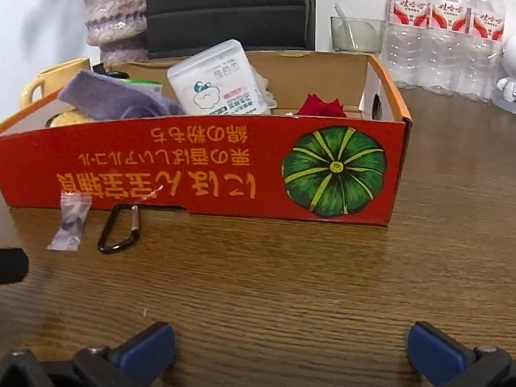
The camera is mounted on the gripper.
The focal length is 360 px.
what depth is the green pumpkin graphic at
(Unit: inches) Tell me briefly.
7.9 inches or so.
Depth of the black carabiner from the viewer (inches)? Tell me briefly.
Depth: 8.3 inches.
how wide the green pumpkin graphic is (inches)? Tell me briefly.
Probably around 2.2 inches.
